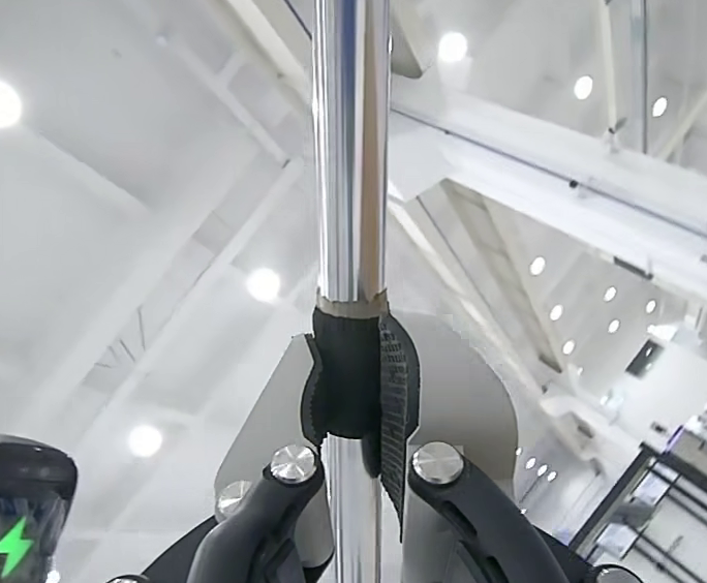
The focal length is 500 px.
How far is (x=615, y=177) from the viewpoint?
381.3 centimetres

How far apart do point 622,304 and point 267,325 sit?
4444 mm

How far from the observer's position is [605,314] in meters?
6.12

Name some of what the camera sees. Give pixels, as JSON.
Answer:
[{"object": "rod", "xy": [350, 92]}]

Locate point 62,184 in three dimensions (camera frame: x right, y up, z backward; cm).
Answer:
(-184.4, 63.9, -336.9)

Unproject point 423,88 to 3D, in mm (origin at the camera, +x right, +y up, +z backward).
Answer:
(571, 1785, -4613)

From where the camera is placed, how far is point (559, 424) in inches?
241.21

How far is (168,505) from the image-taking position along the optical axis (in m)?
4.50

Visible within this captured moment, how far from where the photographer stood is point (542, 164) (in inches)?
160.19

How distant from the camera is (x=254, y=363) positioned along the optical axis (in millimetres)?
4488

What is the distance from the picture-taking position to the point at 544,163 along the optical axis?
13.311 ft

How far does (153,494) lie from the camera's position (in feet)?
14.53
